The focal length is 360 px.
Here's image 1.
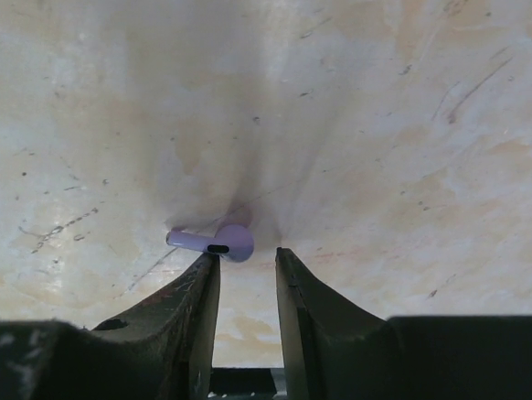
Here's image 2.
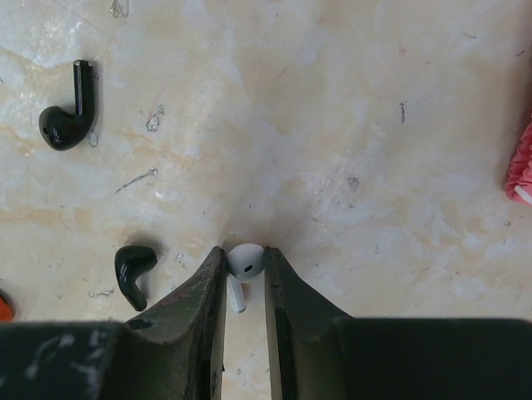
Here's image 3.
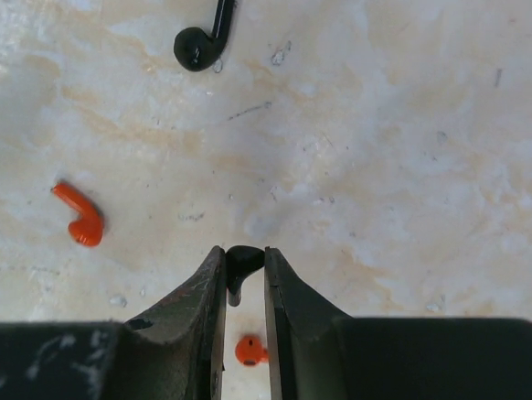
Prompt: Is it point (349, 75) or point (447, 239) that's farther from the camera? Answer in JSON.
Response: {"value": "point (447, 239)"}

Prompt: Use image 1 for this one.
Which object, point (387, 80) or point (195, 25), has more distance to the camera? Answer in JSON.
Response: {"value": "point (387, 80)"}

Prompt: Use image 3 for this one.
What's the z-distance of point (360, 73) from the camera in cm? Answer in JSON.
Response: {"value_cm": 14.6}

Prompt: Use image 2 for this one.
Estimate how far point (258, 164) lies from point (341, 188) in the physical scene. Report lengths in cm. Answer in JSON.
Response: {"value_cm": 3.4}

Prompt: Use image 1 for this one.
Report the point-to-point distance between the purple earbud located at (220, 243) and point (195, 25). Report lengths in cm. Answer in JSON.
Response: {"value_cm": 7.4}

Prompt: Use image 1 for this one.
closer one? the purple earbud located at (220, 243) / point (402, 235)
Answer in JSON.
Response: {"value": "purple earbud located at (220, 243)"}

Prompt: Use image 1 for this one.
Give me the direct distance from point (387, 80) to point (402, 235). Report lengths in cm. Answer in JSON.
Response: {"value_cm": 8.0}

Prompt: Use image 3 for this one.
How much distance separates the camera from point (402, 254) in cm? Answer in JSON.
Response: {"value_cm": 18.2}

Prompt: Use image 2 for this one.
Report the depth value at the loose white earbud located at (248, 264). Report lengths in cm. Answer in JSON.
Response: {"value_cm": 14.5}

